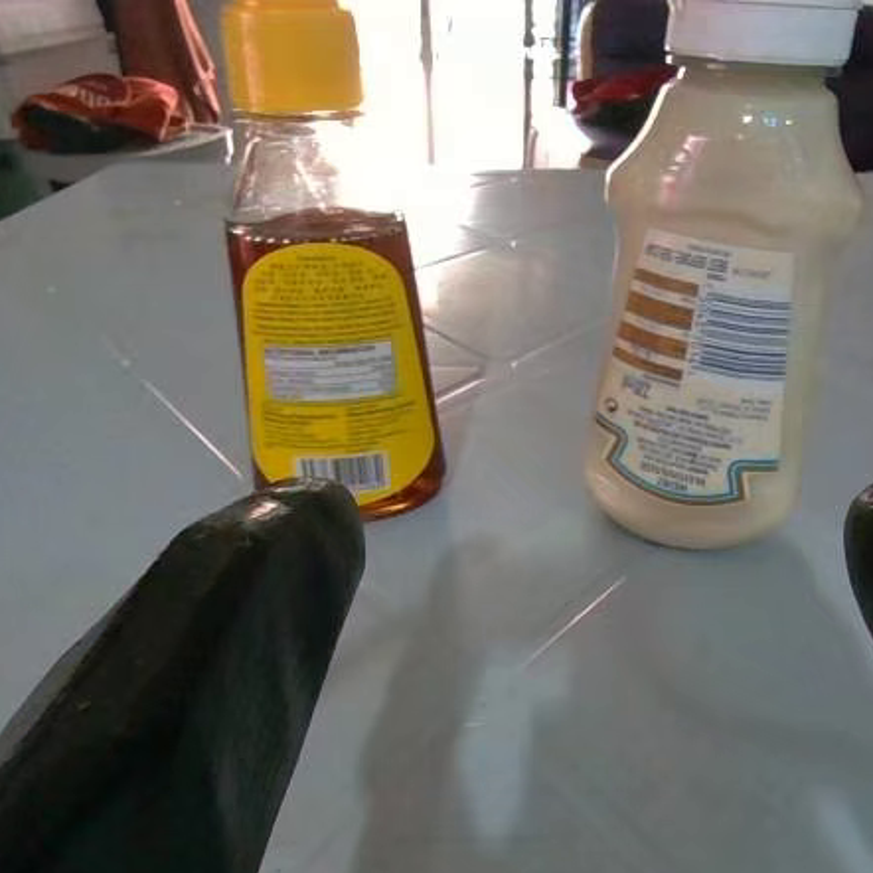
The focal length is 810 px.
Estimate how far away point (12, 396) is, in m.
0.318
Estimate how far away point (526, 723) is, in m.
0.179
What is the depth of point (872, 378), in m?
0.341
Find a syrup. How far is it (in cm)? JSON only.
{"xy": [328, 336], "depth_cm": 20.4}
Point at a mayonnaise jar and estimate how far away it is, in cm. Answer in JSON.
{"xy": [715, 299], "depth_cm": 18.6}
